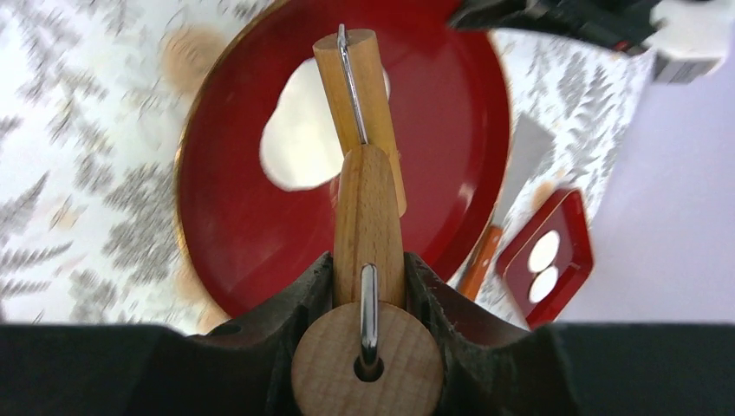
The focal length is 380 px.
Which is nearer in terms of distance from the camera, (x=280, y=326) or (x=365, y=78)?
(x=280, y=326)

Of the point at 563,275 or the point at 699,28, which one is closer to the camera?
the point at 699,28

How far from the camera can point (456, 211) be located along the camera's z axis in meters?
0.399

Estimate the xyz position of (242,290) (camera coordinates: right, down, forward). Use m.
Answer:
(-0.100, 0.061, 0.289)

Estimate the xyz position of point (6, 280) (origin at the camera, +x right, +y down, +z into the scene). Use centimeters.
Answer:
(-20.4, 3.8, 20.8)

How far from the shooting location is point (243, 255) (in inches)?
11.04

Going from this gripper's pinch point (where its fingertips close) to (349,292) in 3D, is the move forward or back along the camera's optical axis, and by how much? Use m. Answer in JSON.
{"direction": "back", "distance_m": 0.039}

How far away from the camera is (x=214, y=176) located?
245mm

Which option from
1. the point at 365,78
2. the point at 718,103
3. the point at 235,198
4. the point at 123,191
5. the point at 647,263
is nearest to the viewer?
the point at 365,78

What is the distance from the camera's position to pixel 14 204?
0.197m

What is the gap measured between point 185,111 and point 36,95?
0.068 m

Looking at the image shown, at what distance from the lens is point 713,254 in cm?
49.6

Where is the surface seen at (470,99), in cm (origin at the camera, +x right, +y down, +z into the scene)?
(9.2, -10.5, 34.9)

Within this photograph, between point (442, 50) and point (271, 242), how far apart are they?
20.8 centimetres

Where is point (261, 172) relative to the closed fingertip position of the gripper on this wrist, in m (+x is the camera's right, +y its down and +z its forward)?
(-0.077, -0.046, 0.115)

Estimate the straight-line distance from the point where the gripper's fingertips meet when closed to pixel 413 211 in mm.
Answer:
219

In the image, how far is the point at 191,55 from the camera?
0.216 m

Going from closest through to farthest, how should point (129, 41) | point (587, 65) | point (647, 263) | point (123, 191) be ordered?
point (129, 41), point (123, 191), point (587, 65), point (647, 263)

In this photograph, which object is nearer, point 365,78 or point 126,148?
point 365,78

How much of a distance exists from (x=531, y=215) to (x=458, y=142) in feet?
0.652

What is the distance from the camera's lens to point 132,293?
9.78 inches

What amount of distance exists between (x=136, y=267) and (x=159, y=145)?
0.083 meters

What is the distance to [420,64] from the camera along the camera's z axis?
0.303 metres

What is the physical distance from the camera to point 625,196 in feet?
1.901

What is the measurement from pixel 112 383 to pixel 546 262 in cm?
60.0

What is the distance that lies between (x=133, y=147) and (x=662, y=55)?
1.120ft

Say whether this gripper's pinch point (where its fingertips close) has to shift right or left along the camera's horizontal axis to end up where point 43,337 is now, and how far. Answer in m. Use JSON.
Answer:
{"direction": "left", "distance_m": 0.029}
